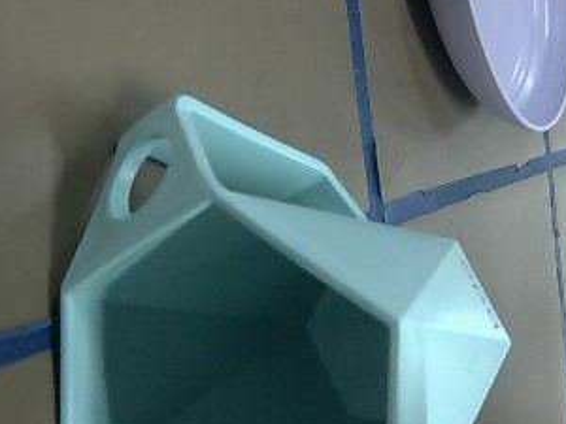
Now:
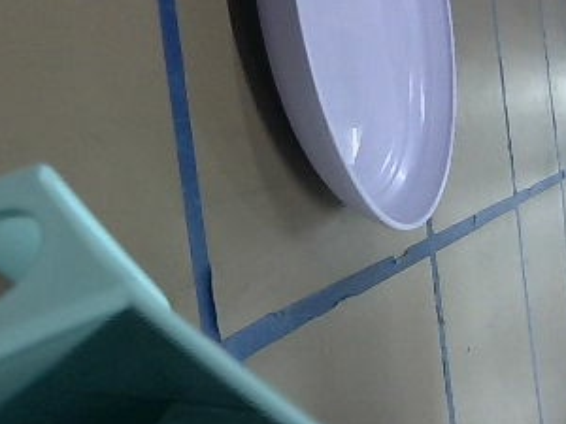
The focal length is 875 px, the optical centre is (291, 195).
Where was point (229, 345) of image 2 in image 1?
[387, 210]
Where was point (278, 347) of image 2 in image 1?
[424, 221]
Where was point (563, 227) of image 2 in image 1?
out of view
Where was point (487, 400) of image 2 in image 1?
out of view
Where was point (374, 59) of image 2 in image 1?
out of view
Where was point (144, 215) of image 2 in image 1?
[327, 86]
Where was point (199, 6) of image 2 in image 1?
out of view
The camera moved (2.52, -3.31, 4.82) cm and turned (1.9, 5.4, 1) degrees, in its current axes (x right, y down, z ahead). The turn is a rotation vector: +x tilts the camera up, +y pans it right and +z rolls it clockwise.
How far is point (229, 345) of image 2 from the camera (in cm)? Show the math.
Match in image 1: (387, 210)
Lens distortion: small
Corrected for the turn = (387, 210) rotated by (-1.9, -5.4, -1) degrees = (305, 238)
Disparity in y = 238 - 345 = -107 px
Pixels from centre = 238 - 195 = 43 px
Depth = (focal length · move down - pixels from centre · move ahead) / disparity = (875 · (-3.31) - 43 · 4.82) / (-107) = (-2896.25 - 207.26) / (-107) = -3103.51 / (-107) = 29.0 cm
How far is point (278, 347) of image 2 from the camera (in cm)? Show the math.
Match in image 1: (424, 221)
Lens distortion: small
Corrected for the turn = (424, 221) rotated by (-1.9, -5.4, -1) degrees = (341, 248)
Disparity in y = 248 - 347 = -99 px
Pixels from centre = 248 - 195 = 53 px
Depth = (focal length · move down - pixels from centre · move ahead) / disparity = (875 · (-3.31) - 53 · 4.82) / (-99) = (-2896.25 - 255.46) / (-99) = -3151.71 / (-99) = 31.8 cm
